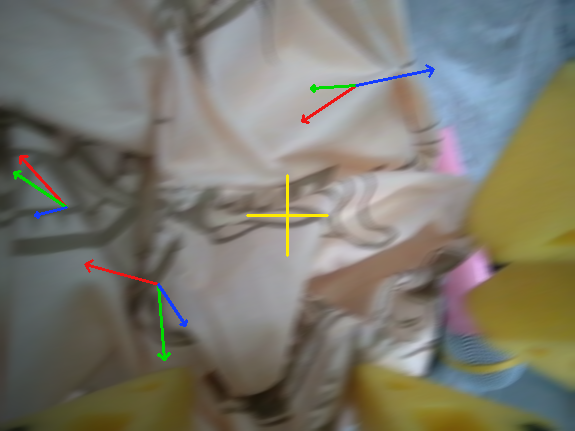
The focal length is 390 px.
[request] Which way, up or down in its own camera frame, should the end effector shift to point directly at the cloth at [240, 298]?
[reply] up
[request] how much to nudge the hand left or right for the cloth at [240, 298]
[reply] left by 0.007 m
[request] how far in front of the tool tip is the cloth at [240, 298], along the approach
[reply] 0.007 m
